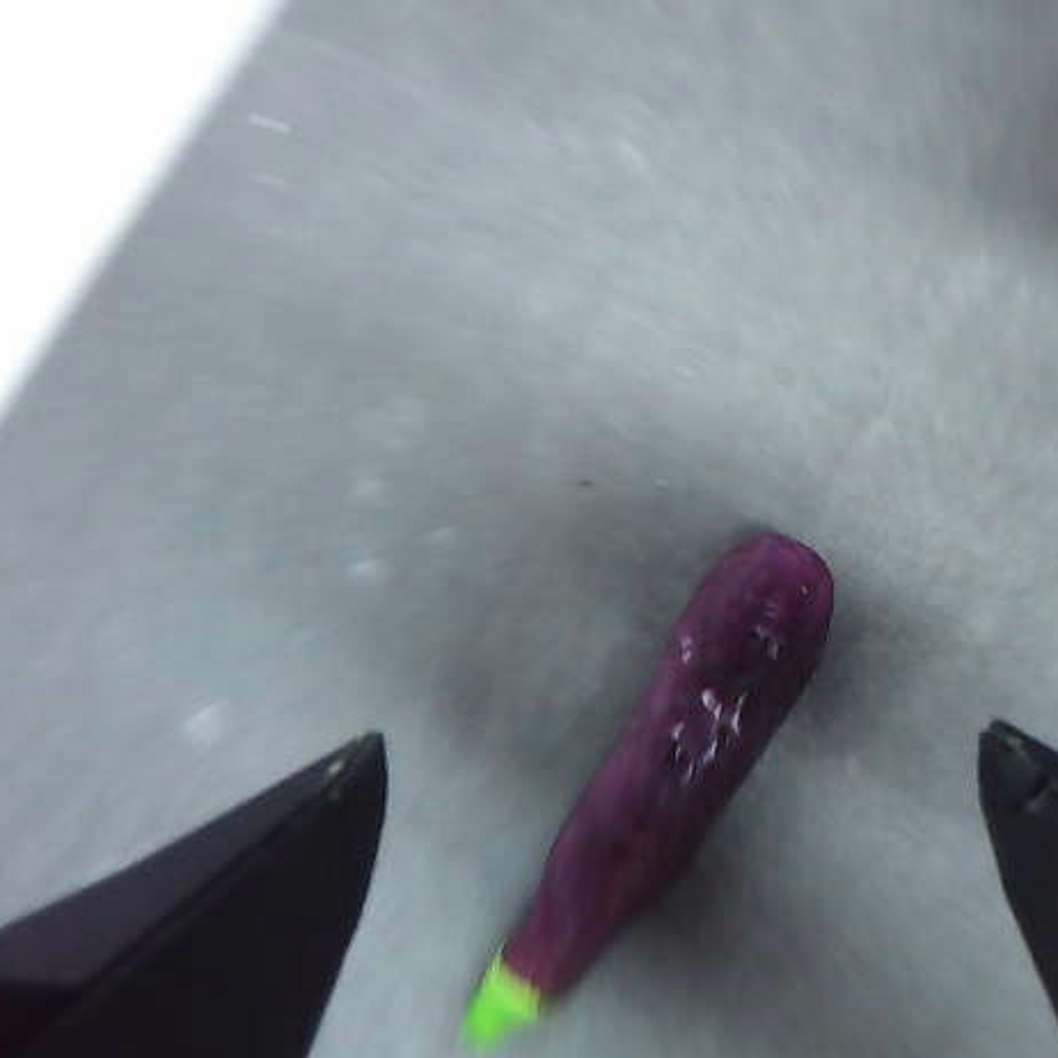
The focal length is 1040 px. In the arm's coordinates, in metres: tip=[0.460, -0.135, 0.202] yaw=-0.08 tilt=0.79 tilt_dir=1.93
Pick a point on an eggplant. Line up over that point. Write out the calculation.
Eggplant: at (692, 747)
Spot straight below the gripper: (947, 845)
Gap right in the picture ≈ -0.060 m
Gap up in the picture ≈ 0.025 m
Picture right, in the arm's axes = (cos(yaw), sin(yaw)) = (cos(-0.08), sin(-0.08)) = (0.997, -0.080)
Picture up, in the arm's axes = (-sin(yaw), cos(yaw)) = (0.080, 0.997)
Move = gap right × picture right + gap up × picture up = -0.060 × (0.997, -0.080) + 0.025 × (0.080, 0.997) = (-0.058, 0.030) m
New position = tip + move = (0.460, -0.135) + (-0.058, 0.030) = (0.402, -0.105) m
Length of the move = √((-0.058)² + 0.030²) = 0.065 m
Lined up before moving (within 0.02 m)? 0.065 ≥ 0.02, so no
